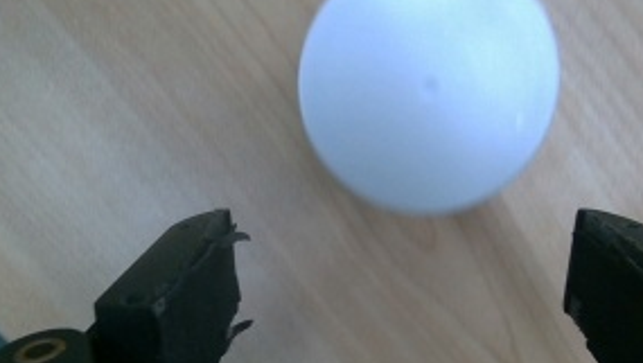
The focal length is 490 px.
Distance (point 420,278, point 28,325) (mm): 118
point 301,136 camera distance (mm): 131
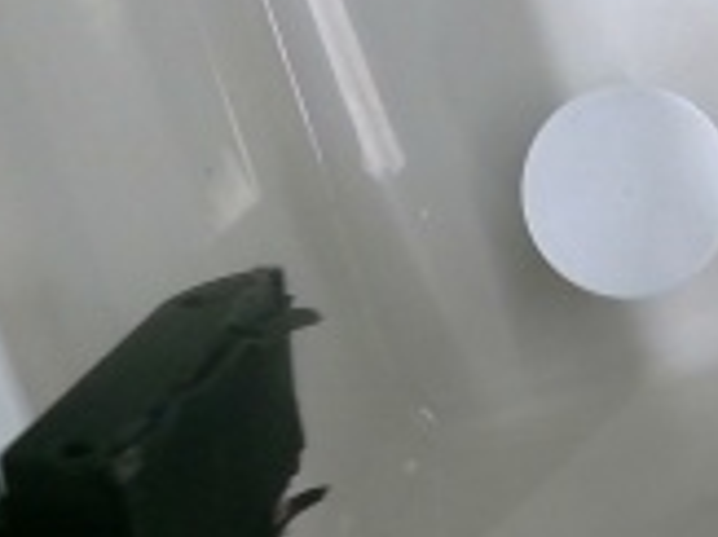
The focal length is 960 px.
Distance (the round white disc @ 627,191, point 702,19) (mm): 67
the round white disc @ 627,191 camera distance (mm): 174
